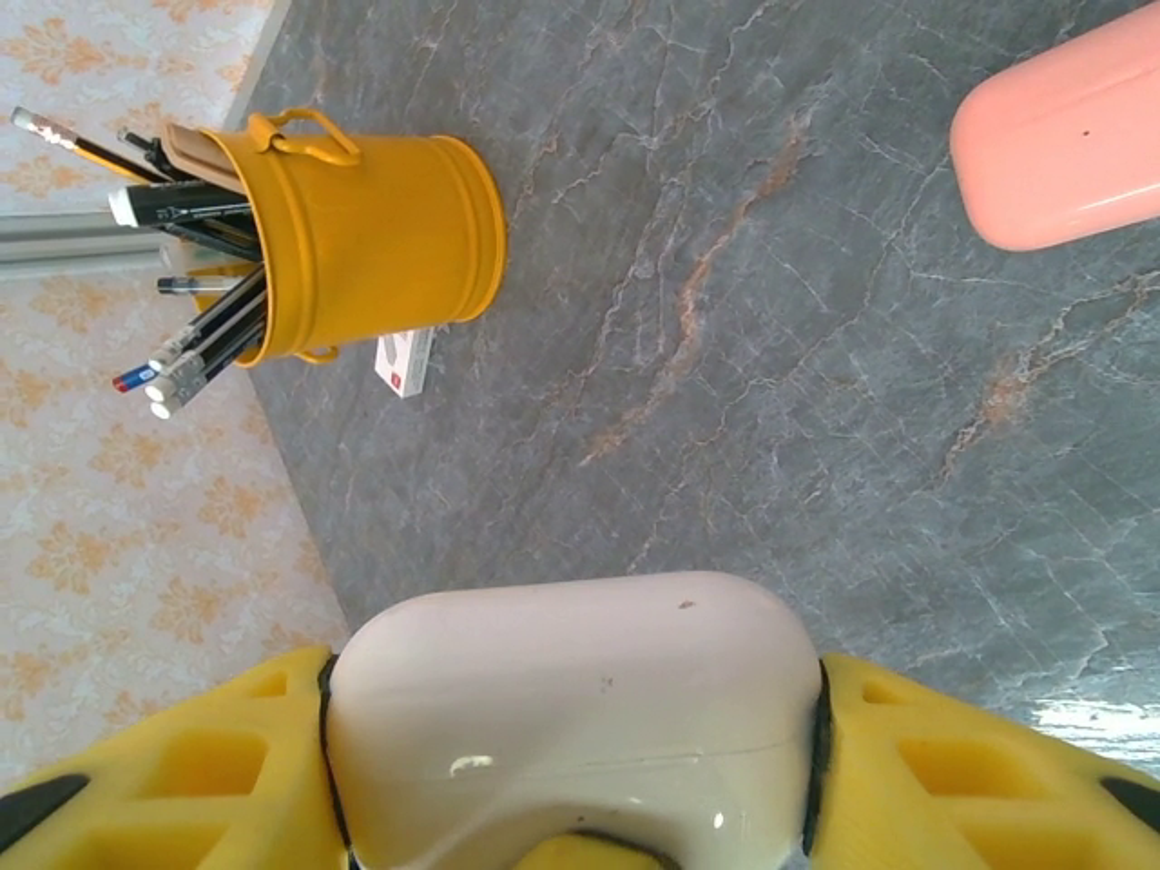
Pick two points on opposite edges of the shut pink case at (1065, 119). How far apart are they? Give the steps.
True size: about 4.4 cm
Opposite edges: (1047, 52), (1097, 233)
Apparent size = sqrt((1097 - 1047)^2 + (233 - 52)^2) = 188 px
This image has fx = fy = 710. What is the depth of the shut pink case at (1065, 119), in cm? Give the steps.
Distance from the camera = focal length * true size / apparent size = 710 * 4.4 / 188 = 16.6 cm
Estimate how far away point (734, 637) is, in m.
0.077
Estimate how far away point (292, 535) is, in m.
0.669
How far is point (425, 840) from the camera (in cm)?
7.4
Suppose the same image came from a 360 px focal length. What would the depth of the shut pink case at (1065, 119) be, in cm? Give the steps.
Distance from the camera = focal length * true size / apparent size = 360 * 4.4 / 188 = 8.4 cm
